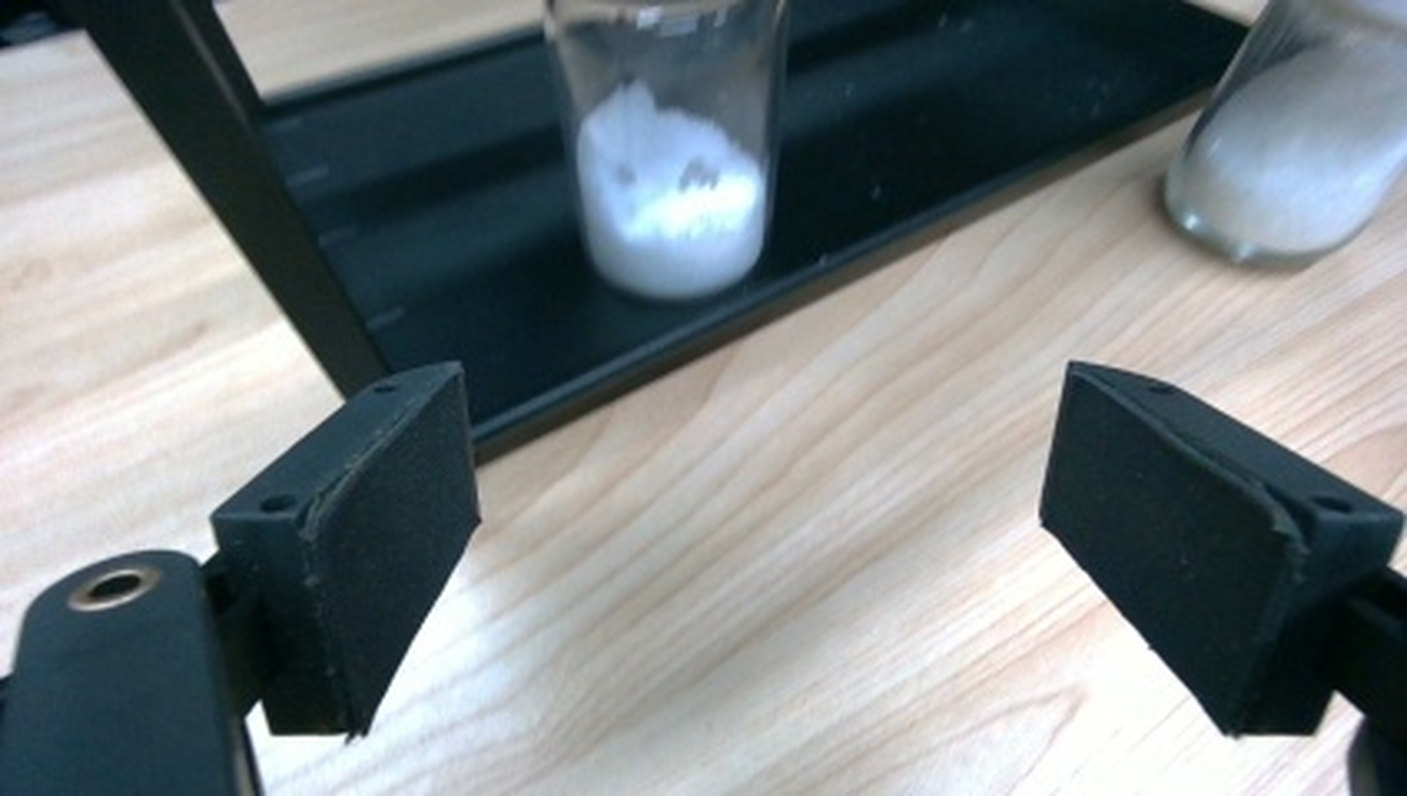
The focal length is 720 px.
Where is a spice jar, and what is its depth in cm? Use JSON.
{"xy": [665, 64], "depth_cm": 15.9}
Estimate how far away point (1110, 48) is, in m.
0.306
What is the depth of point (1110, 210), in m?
0.262
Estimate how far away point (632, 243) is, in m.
0.197
